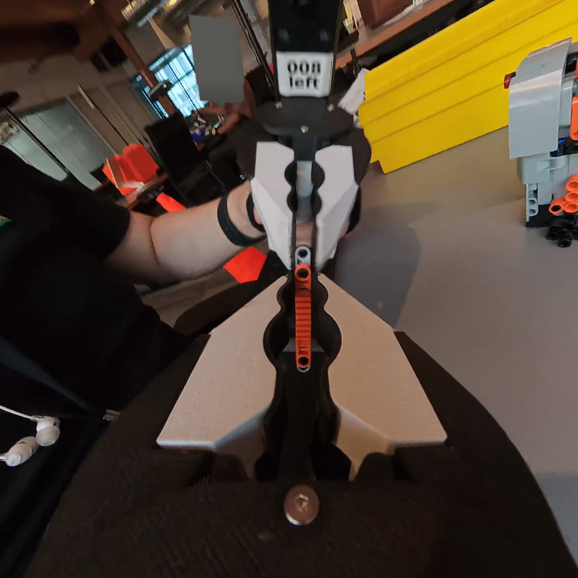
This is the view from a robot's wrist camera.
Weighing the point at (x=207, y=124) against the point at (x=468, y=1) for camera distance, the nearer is the point at (x=468, y=1).
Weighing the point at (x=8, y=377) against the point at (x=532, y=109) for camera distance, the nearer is the point at (x=532, y=109).
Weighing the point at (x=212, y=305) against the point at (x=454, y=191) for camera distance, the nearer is the point at (x=454, y=191).
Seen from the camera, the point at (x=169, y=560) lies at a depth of 4.3 centimeters.
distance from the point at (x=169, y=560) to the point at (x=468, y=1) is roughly 182.7 centimeters
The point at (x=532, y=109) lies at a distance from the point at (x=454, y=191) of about 16.0 centimeters.
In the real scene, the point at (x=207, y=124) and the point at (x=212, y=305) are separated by 364.2 centimeters, point to point.
